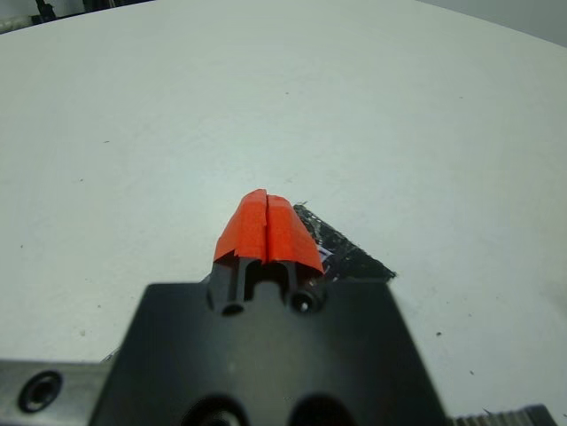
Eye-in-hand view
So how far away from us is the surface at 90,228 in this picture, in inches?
I'd estimate 5.0 inches.

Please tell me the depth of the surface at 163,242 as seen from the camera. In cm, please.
Roughly 12.6 centimeters.

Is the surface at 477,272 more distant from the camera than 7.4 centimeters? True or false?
true

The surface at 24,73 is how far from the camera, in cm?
20.0 centimeters from the camera.

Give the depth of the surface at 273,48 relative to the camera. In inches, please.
Close to 10.4 inches.

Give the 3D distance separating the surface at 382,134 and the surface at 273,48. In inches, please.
~5.9 inches

